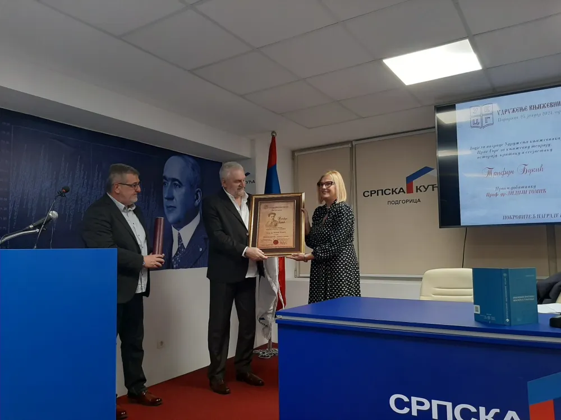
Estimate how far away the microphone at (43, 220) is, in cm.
218.0
